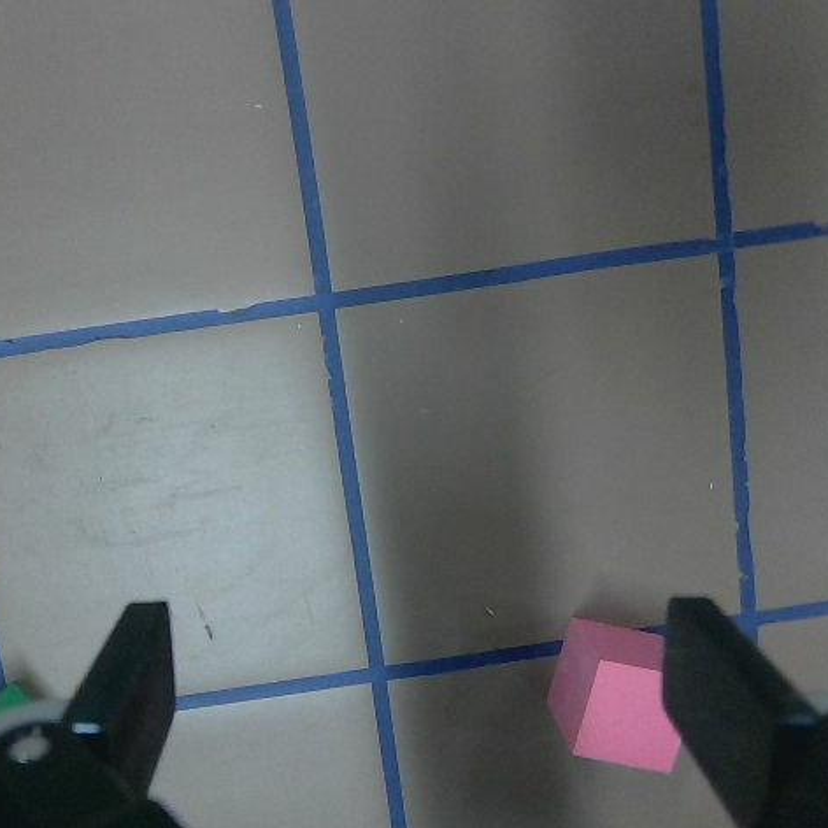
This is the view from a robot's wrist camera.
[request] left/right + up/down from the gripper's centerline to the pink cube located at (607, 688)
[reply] Right by 12.4 centimeters and down by 17.4 centimeters.
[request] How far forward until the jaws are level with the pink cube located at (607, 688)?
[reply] 27.8 centimeters.
